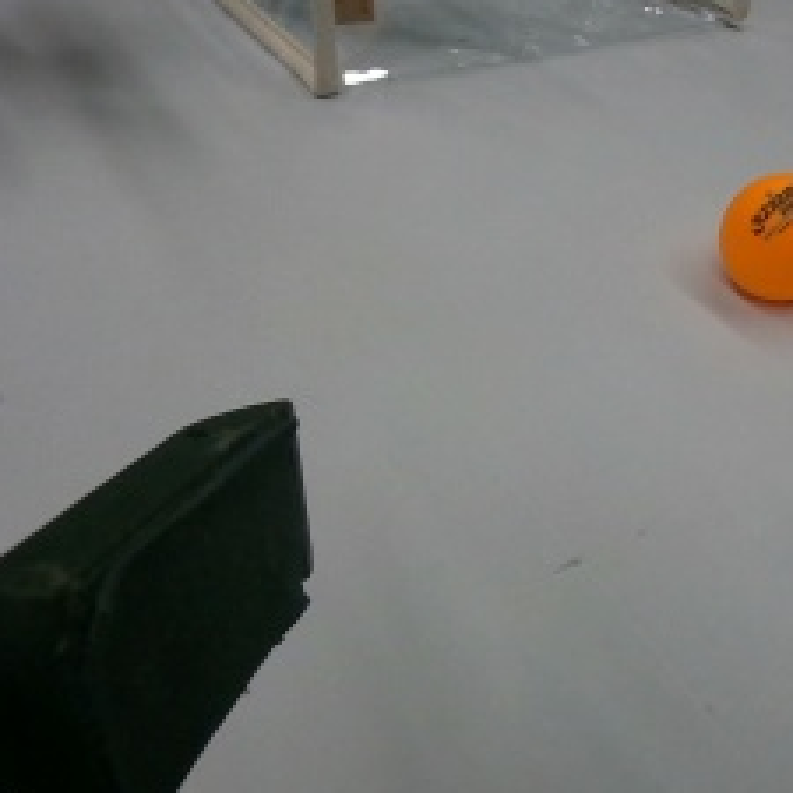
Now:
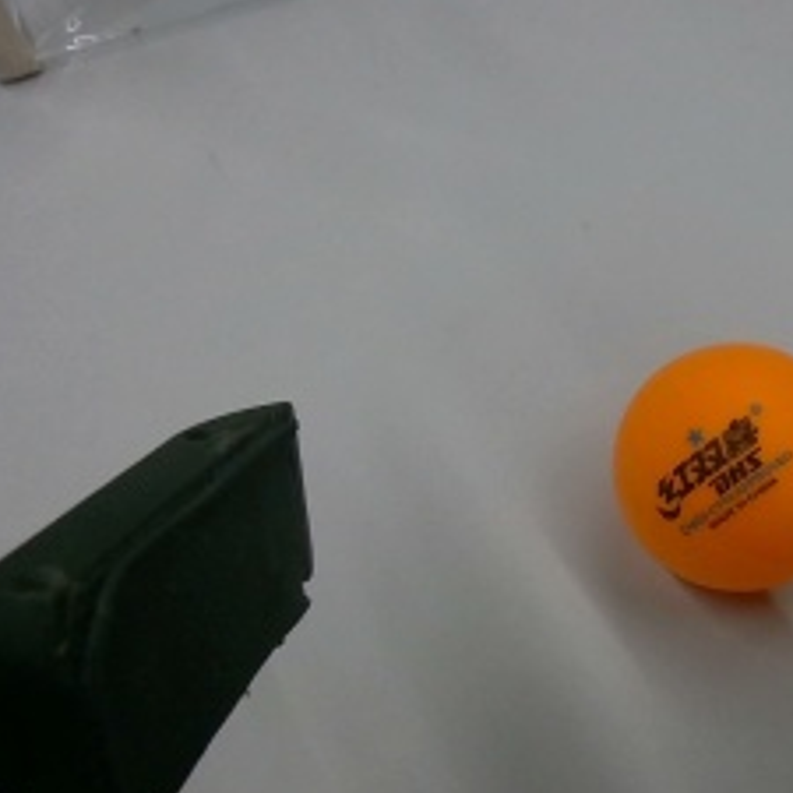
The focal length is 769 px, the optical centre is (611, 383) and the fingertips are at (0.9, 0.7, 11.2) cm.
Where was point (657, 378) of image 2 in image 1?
[740, 192]
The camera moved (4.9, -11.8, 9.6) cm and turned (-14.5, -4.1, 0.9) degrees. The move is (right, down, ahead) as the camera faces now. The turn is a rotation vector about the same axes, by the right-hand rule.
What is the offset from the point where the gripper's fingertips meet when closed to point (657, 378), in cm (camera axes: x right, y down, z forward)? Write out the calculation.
Same point in image 1: (740, 192)
Lens distortion: small
Corrected for the turn = (740, 192) rotated by (14.5, 4.1, -0.9) degrees = (809, -42)
Shift in y = -42 - 378 = -420 px
Pixels from centre = -42 - 383 = -425 px
Depth = (focal length * move down - pixels from centre * move ahead) / shift = (769 * (-11.8) - (-425) * 9.6) / (-420) = (-9074.2 - (-4080)) / (-420) = -4994.2 / (-420) = 11.9 cm
Right of the camera = (x - centre x) * depth / focal length = (657 - 611) * 11.9 / 769 = 0.7 cm
Down from the camera = (y - centre y) * depth / focal length = (378 - 383) * 11.9 / 769 = -0.1 cm
Offset = (right, down, depth) - fingertips = (0.7, -0.1, 11.9) - (0.9, 0.7, 11.2) = (-0.2, -0.8, 0.7) cm
Would closing now pinch that exact spot? maybe
